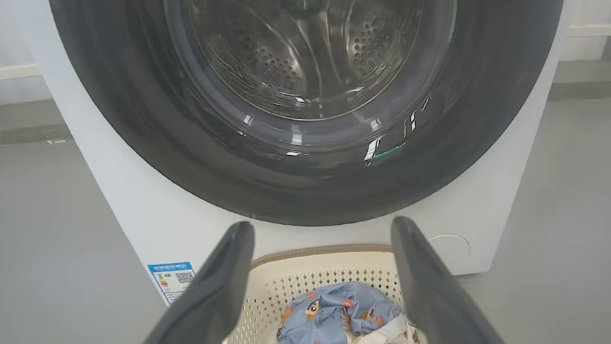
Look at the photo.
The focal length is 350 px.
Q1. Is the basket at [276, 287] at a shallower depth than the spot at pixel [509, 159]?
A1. No

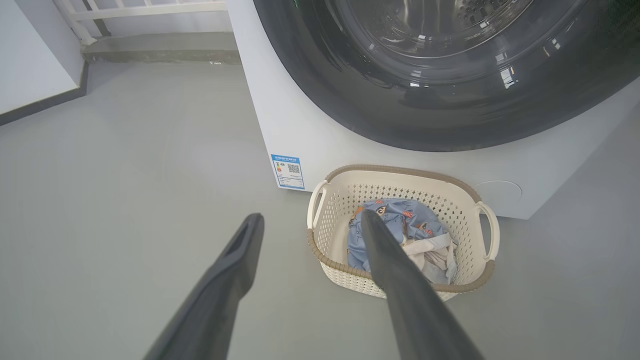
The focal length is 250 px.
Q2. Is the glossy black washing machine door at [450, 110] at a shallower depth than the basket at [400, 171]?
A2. Yes

